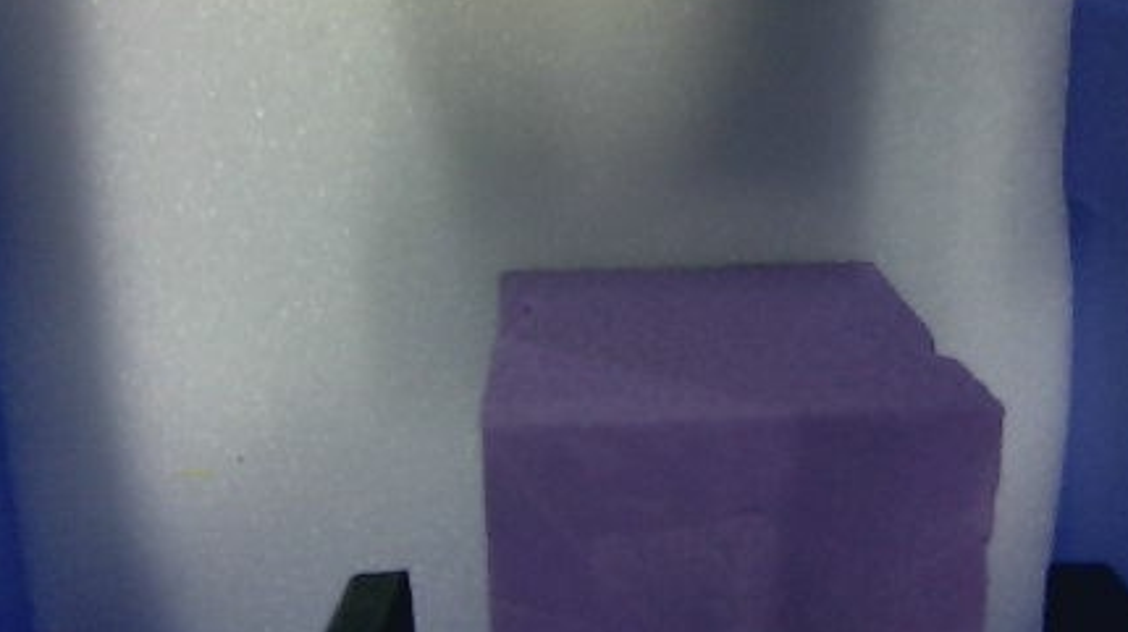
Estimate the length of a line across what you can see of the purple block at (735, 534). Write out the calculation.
Physical size ≈ 5.7 cm
Opposite edges: (489, 534), (990, 534)
Apparent size = 990 - 489 = 501 px
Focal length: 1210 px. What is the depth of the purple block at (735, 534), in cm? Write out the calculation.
Depth = focal length * physical size / apparent size = 1210 * 5.7 / 501 = 13.8 cm
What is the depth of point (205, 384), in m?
0.192
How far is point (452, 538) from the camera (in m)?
0.200
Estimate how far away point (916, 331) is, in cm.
16.2
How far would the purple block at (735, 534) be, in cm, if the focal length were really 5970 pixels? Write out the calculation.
Depth = focal length * physical size / apparent size = 5970 * 5.7 / 501 = 67.9 cm
